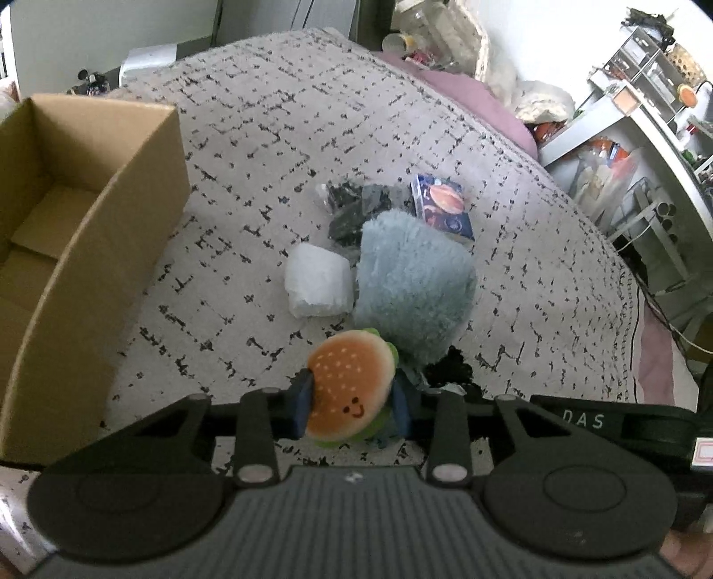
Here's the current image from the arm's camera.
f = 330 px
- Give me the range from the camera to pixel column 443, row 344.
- 0.173 meters.
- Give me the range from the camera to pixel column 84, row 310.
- 0.110 meters.
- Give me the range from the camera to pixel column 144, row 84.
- 0.252 meters.
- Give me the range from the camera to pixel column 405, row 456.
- 0.183 meters.
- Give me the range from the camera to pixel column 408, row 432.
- 0.095 meters.
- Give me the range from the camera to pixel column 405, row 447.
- 0.185 meters.
